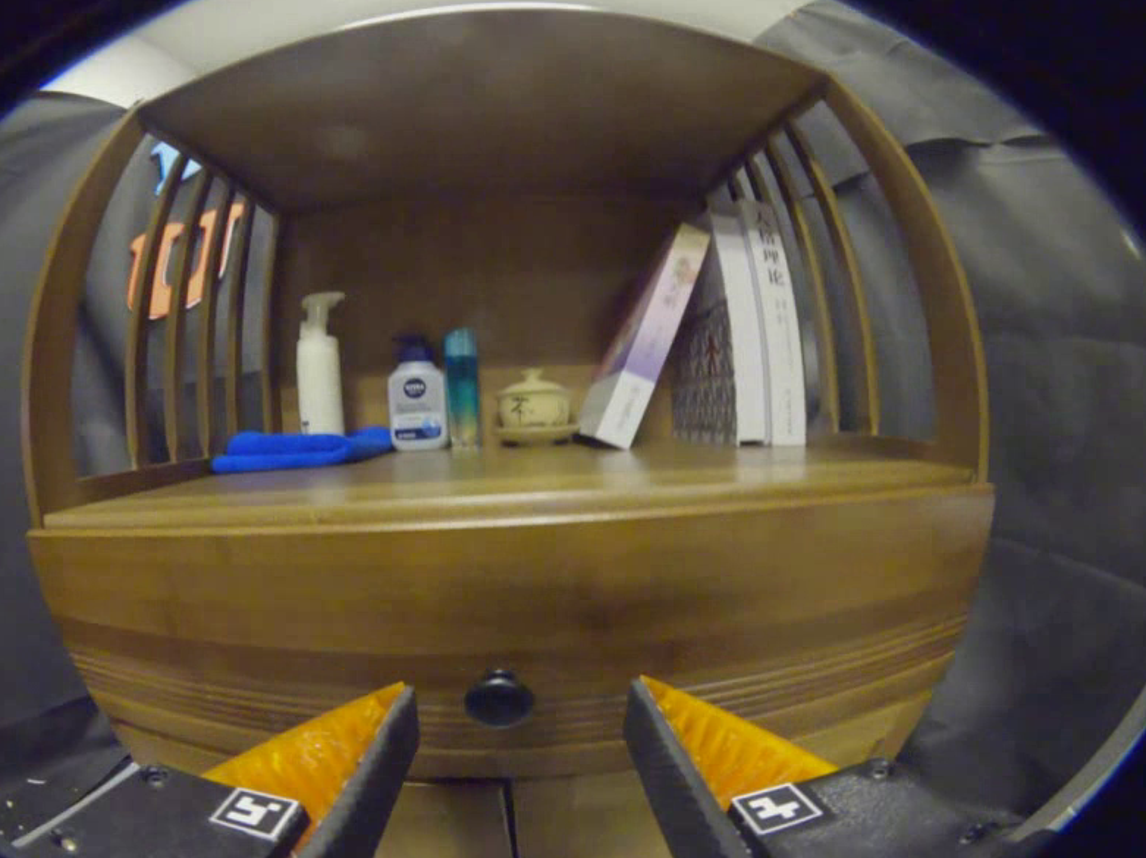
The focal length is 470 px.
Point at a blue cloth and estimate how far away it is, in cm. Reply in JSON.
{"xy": [298, 449], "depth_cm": 37.6}
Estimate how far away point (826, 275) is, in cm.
27.8
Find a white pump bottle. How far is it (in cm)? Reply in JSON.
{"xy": [320, 363], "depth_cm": 42.6}
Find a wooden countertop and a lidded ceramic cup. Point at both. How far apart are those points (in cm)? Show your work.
Wooden countertop: at (509, 495), depth ≈ 18.8 cm
Lidded ceramic cup: at (533, 405), depth ≈ 43.7 cm
Offset in the image plane ≈ 10.1 cm
Depth offset = 43.7 - 18.8 = 24.9 cm
Straight-line distance = √(offset in the image plane² + depth offset²) = √(10.1² + 24.9²) = 26.9 cm
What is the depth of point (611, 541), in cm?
17.5
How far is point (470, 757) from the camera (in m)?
0.190
